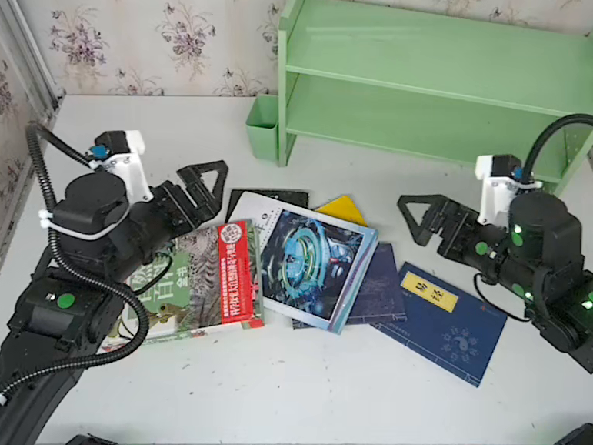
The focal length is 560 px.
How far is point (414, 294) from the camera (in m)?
0.930
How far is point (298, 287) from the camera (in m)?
0.901
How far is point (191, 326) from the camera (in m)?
0.854
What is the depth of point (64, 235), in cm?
52.7
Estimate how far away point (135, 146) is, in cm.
65.8
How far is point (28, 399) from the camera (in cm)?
45.8
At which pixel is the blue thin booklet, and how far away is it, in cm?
(459, 332), 89.2 cm
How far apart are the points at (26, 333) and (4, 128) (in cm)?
73.3
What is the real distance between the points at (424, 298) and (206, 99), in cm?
63.4
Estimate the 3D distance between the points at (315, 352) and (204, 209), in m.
0.361
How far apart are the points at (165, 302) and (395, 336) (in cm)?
36.7
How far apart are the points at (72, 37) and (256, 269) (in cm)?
65.2
